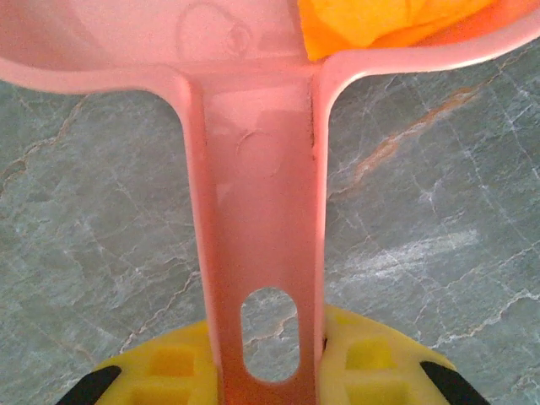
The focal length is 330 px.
Estimate depth: the spot at pixel (55, 280).
1) 10.4 in
2) 5.4 in
Answer: 2
How far back from the lens is the pink dustpan at (257, 244)?
1) 1.0 in
2) 4.8 in
3) 2.9 in
4) 1.7 in
Answer: 3
Give the range difference of the spot at pixel (56, 249) relative to the spot at pixel (239, 151).
1) 0.8 in
2) 1.4 in
3) 4.9 in
4) 2.6 in
Answer: 4
how about the spot at pixel (35, 202), is it farther than 7 in from the camera
1) Yes
2) No
Answer: 2
What's the distance from my viewpoint to the spot at pixel (400, 127)?
1) 4.9 in
2) 3.2 in
Answer: 1
What distance separates the spot at pixel (443, 89) from the camera?
1) 4.8 in
2) 2.7 in
Answer: 1
